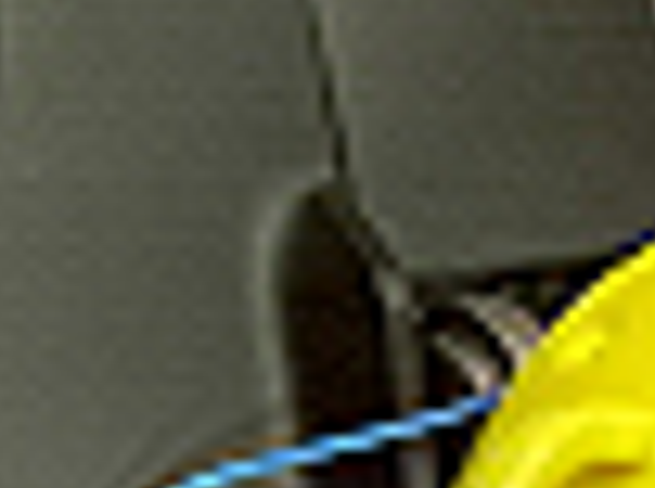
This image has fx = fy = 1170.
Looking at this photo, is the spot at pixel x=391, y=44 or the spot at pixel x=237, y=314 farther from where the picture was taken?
spot at pixel x=391, y=44
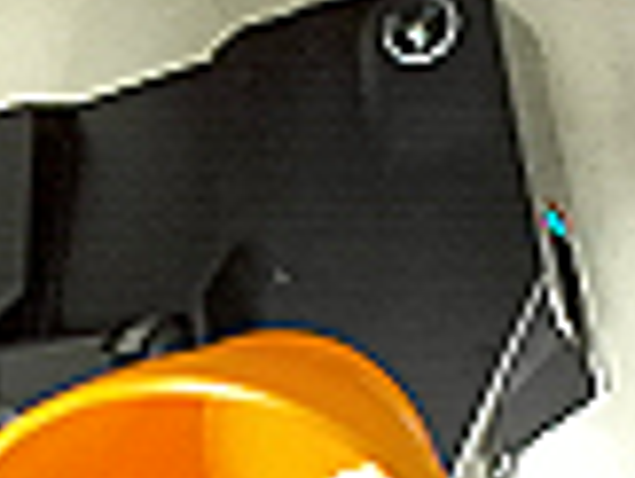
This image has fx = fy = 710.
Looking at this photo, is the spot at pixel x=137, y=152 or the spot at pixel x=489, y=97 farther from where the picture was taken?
spot at pixel x=137, y=152
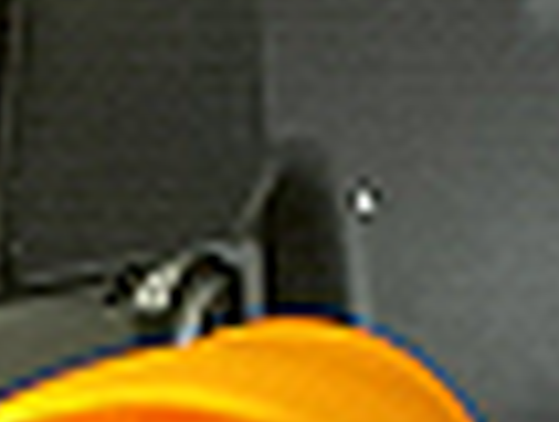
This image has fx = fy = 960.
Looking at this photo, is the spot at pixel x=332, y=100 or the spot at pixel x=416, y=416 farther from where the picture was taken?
spot at pixel x=332, y=100
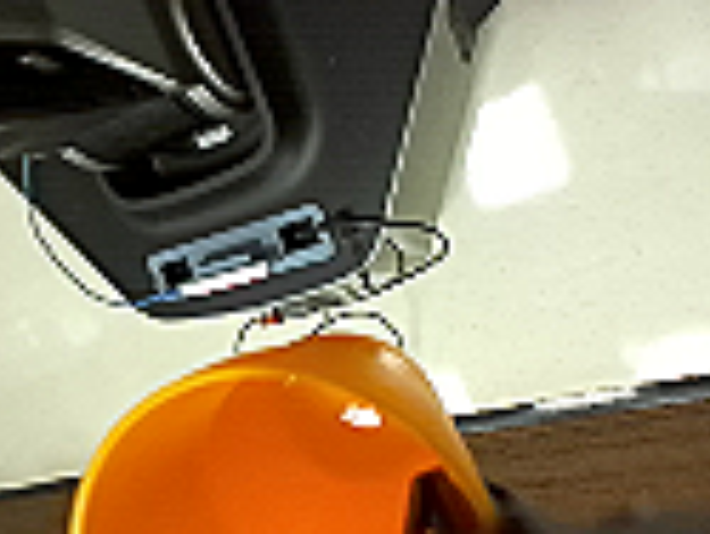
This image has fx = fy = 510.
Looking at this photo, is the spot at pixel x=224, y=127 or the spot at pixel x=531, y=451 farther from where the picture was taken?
spot at pixel x=531, y=451
